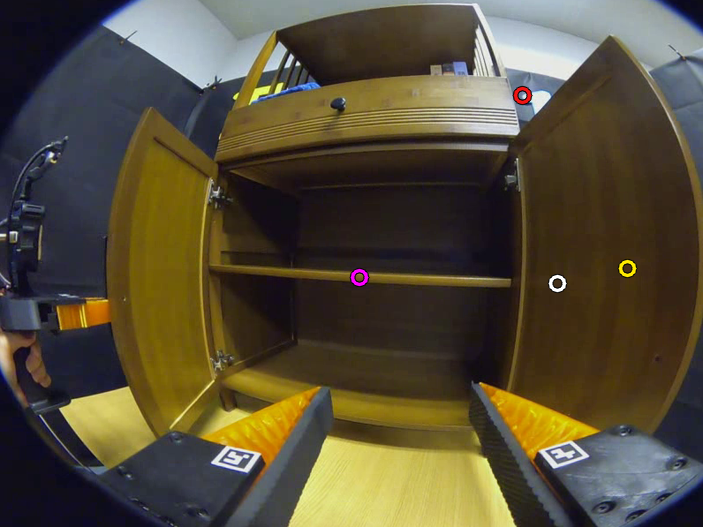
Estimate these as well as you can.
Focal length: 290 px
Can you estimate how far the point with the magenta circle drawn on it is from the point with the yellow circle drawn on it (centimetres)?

33.8

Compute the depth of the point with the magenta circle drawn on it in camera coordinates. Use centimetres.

41.1

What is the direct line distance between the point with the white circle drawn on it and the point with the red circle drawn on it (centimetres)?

103.1

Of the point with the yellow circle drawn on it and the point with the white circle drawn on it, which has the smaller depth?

point with the yellow circle drawn on it

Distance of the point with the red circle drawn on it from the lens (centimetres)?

75.5

